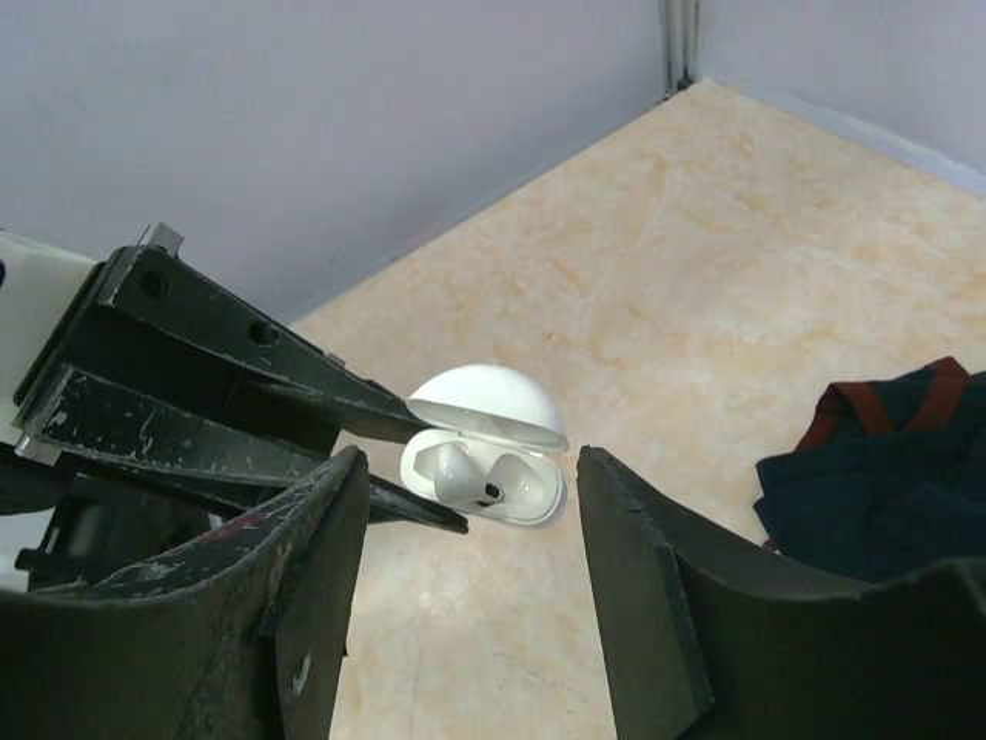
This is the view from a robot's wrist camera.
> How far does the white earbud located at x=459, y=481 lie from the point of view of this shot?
16.2 cm.
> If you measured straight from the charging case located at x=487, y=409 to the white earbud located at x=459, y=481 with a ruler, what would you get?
2.1 cm.
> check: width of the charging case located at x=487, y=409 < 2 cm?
No.
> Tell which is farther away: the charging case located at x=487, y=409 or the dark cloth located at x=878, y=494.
The dark cloth.
